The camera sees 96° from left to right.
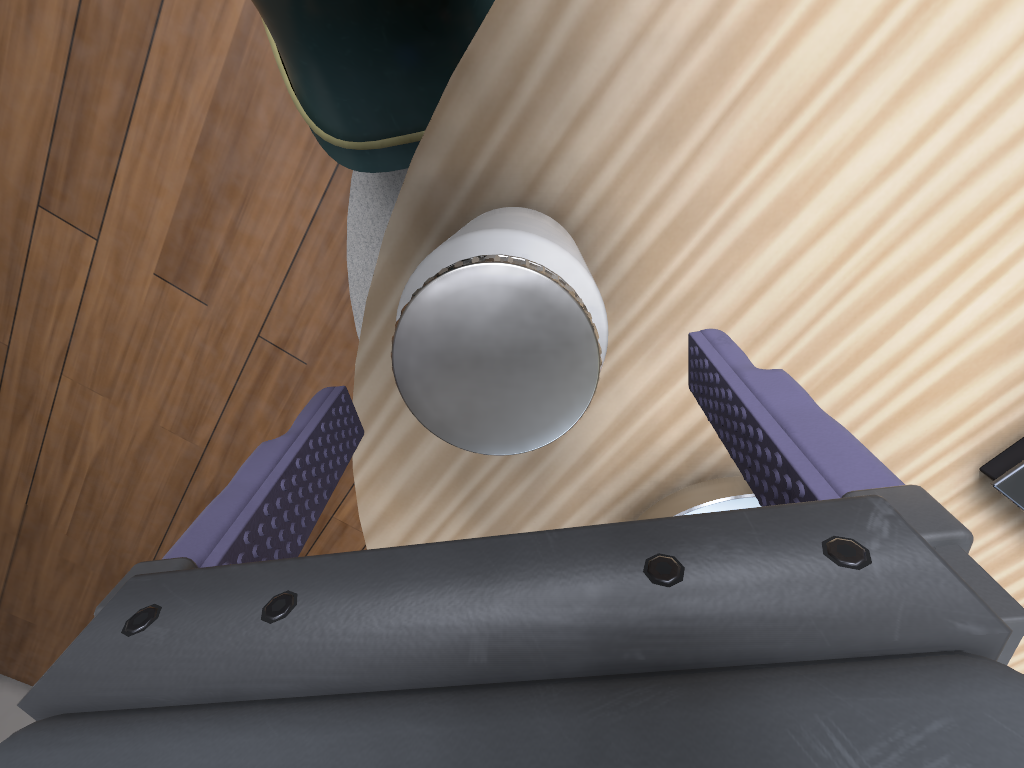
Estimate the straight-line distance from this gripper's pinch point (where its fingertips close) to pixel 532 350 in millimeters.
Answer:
14

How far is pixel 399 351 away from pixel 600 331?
0.246 ft

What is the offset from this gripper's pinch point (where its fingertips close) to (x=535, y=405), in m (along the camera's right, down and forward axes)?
(0.007, 0.007, 0.013)

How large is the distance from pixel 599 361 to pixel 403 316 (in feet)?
0.22

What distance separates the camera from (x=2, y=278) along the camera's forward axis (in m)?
1.10

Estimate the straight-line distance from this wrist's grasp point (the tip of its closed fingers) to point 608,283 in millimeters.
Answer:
158

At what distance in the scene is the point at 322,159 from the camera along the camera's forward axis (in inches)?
37.51

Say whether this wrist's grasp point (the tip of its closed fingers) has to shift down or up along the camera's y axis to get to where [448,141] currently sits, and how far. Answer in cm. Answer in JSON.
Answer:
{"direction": "up", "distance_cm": 13.5}

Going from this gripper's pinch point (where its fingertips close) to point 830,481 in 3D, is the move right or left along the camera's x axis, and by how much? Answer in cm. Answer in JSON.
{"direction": "right", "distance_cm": 5.4}

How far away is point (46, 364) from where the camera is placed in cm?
119.0

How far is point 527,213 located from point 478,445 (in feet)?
0.41

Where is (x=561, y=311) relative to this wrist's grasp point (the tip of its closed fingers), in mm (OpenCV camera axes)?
(15, -24, -2)

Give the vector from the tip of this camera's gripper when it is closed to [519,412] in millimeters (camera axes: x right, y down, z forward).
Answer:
(2, 10, 15)

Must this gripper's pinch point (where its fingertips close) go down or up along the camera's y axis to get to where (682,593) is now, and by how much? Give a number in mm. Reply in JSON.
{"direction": "down", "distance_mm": 23}

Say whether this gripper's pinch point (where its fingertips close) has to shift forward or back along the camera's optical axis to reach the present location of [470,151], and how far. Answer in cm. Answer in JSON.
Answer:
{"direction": "forward", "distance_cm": 10.5}

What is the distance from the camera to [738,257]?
10.82 inches

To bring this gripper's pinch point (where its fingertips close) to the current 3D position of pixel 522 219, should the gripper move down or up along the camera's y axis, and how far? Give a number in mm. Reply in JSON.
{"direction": "up", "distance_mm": 73}

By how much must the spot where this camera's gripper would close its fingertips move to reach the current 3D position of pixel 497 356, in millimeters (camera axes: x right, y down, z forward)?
(-6, -10, 6)

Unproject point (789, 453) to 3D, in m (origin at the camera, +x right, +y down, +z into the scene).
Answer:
(0.053, 0.013, 0.088)

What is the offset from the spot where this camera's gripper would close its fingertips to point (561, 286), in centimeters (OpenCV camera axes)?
(1.5, -3.2, -0.5)
